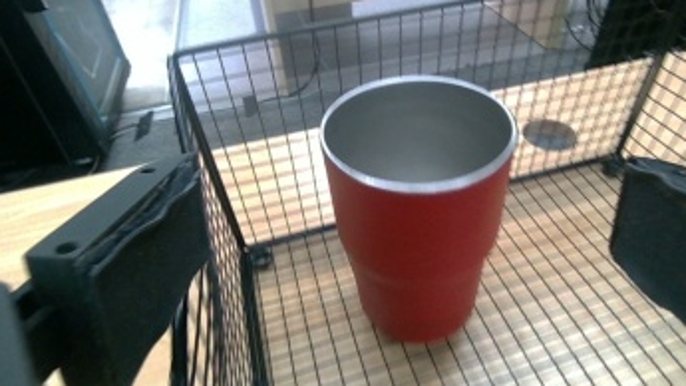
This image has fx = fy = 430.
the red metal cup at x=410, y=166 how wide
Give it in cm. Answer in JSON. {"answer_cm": 7.1}
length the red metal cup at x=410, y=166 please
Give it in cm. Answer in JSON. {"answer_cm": 14.7}
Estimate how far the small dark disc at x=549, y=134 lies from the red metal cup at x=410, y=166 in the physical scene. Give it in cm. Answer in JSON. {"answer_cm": 22.0}
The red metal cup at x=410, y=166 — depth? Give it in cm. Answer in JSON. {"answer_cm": 24.9}
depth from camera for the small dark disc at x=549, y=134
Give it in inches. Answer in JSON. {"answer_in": 16.0}
